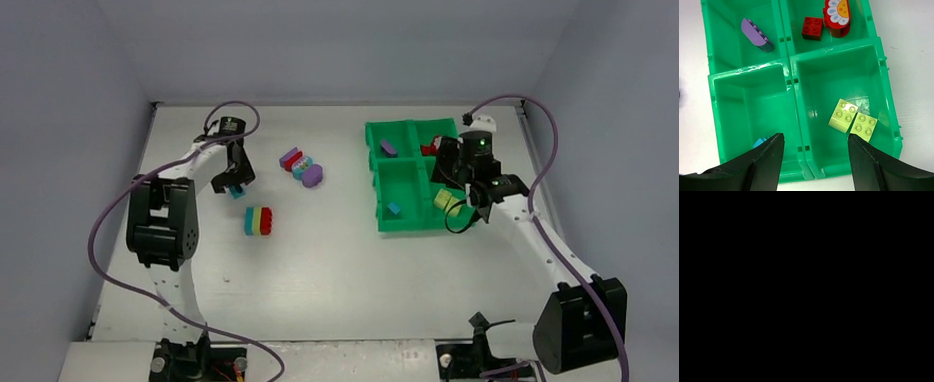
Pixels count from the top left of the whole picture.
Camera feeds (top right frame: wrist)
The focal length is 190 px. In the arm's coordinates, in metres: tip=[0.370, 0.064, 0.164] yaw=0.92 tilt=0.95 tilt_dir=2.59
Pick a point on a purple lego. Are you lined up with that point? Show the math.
Purple lego: pixel (756, 34)
Spot straight below the gripper: (830, 133)
Error right in the picture ≈ -0.118 m
Error up in the picture ≈ 0.164 m
Picture right, in the arm's axes = (cos(yaw), sin(yaw)) = (cos(0.92), sin(0.92)) = (0.606, 0.796)
Picture up, in the arm's axes = (-sin(yaw), cos(yaw)) = (-0.796, 0.606)
Move = error right * picture right + error up * picture up = -0.118 * (0.606, 0.796) + 0.164 * (-0.796, 0.606) = (-0.202, 0.005) m
New position = tip + move = (0.370, 0.064) + (-0.202, 0.005) = (0.168, 0.069) m
Length of the move = sqrt((-0.202)^2 + 0.005^2) = 0.202 m
Lined up (within 0.02 m)? 0.202 >= 0.02, so no
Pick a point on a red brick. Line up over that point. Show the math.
Red brick: pixel (812, 27)
Spot straight below the gripper: (830, 133)
Error right in the picture ≈ -0.025 m
Error up in the picture ≈ 0.175 m
Picture right, in the arm's axes = (cos(yaw), sin(yaw)) = (cos(0.92), sin(0.92)) = (0.606, 0.796)
Picture up, in the arm's axes = (-sin(yaw), cos(yaw)) = (-0.796, 0.606)
Move = error right * picture right + error up * picture up = -0.025 * (0.606, 0.796) + 0.175 * (-0.796, 0.606) = (-0.154, 0.086) m
New position = tip + move = (0.370, 0.064) + (-0.154, 0.086) = (0.216, 0.150) m
Length of the move = sqrt((-0.154)^2 + 0.086^2) = 0.176 m
Lined up before the move (within 0.02 m)? 0.176 >= 0.02, so no
